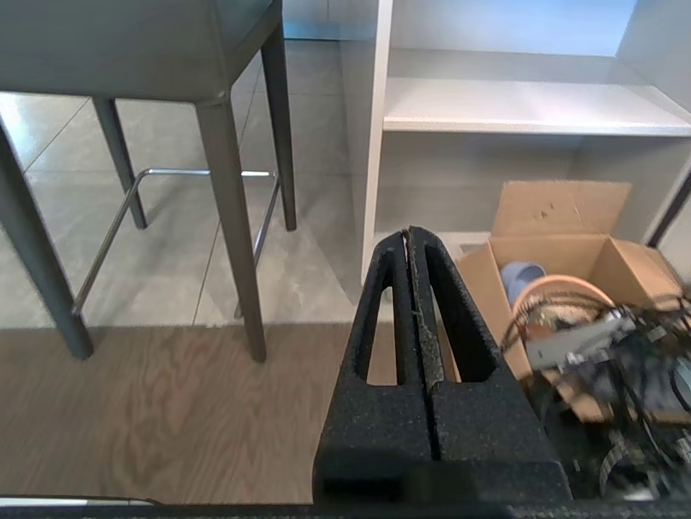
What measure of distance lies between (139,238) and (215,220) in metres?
0.199

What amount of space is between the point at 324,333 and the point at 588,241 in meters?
0.591

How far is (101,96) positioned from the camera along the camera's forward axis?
61.7cm

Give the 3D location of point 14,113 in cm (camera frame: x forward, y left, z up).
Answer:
(175.5, 121.0, 53.3)

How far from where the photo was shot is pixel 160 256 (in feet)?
3.951

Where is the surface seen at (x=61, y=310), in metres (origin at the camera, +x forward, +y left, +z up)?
(0.881, 0.523, -0.094)

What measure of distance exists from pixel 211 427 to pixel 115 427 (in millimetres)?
172

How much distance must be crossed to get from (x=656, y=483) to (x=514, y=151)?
867 millimetres

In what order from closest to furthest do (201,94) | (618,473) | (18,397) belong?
(618,473) → (201,94) → (18,397)

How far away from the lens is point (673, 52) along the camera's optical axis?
849 millimetres

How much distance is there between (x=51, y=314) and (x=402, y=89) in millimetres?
768

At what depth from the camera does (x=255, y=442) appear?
84.5 centimetres

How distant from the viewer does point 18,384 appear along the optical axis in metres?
0.928

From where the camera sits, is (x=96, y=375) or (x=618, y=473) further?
(x=96, y=375)

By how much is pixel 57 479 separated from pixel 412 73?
95.8 cm

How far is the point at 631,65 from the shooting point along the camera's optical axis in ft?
3.157

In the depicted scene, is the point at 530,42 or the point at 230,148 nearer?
the point at 230,148

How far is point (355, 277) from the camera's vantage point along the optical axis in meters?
1.147

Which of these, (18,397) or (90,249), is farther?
(90,249)

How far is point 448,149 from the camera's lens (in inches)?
46.40

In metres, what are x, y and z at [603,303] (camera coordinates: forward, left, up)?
(0.860, -0.495, -0.085)

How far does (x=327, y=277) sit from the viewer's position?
1162mm

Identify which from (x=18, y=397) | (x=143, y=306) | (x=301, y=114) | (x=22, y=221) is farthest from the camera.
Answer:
(x=301, y=114)
